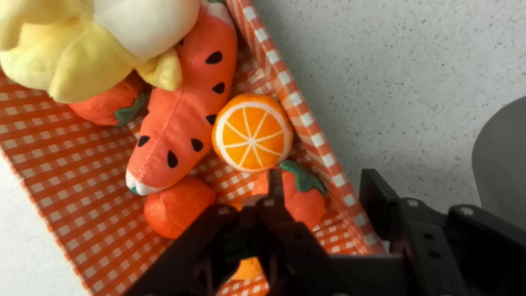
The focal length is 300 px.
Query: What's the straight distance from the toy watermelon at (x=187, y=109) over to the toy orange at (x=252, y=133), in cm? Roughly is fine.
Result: 5cm
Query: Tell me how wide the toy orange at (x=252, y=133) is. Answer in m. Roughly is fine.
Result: 0.05m
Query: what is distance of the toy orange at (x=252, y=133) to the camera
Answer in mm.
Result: 196mm
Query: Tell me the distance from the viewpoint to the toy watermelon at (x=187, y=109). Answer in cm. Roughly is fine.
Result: 20cm
